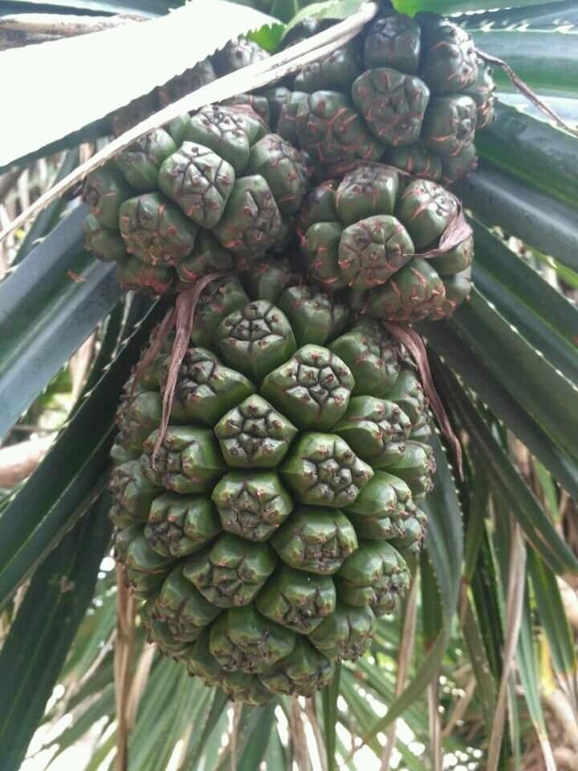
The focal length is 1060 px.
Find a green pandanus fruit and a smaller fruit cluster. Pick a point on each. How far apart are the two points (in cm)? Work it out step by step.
Green pandanus fruit: pixel (271, 488), depth ≈ 48.2 cm
Smaller fruit cluster: pixel (194, 200), depth ≈ 48.8 cm
Gap across the image ≈ 13.7 cm
Depth gap = 48.8 − 48.2 = 0.6 cm
Total distance = √(gap across the image² + depth gap²) = √(13.7² + 0.6²) = 13.7 cm
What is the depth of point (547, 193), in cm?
56.1
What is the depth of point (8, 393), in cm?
52.7
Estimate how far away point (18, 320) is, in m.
0.55
